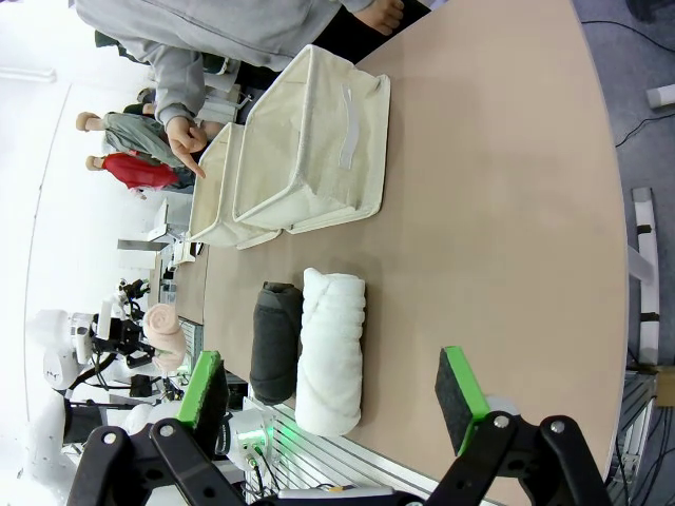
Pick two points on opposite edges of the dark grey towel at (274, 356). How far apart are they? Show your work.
Real size ≈ 21.0 cm
Opposite edges: (271, 404), (279, 283)
Size in pixels = sqrt((279 - 271)^2 + (404 - 283)^2) = 121 px
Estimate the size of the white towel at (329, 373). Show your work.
Real size ≈ 20.8 cm
Opposite edges: (326, 436), (335, 275)
Size in pixels = sqrt((335 - 326)^2 + (436 - 275)^2) = 161 px
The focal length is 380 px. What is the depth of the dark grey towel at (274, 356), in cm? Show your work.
Distance from the camera = focal length * real size / size in pixels = 380 * 21.0 / 121 = 66.0 cm
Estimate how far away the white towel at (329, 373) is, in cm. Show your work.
Distance from the camera = focal length * real size / size in pixels = 380 * 20.8 / 161 = 49.1 cm
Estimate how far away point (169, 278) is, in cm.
343.7
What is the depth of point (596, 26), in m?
0.98
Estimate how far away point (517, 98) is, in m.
0.34
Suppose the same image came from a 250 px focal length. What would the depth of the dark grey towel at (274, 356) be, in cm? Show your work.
Distance from the camera = focal length * real size / size in pixels = 250 * 21.0 / 121 = 43.4 cm
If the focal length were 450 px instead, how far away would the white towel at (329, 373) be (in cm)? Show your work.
Distance from the camera = focal length * real size / size in pixels = 450 * 20.8 / 161 = 58.1 cm
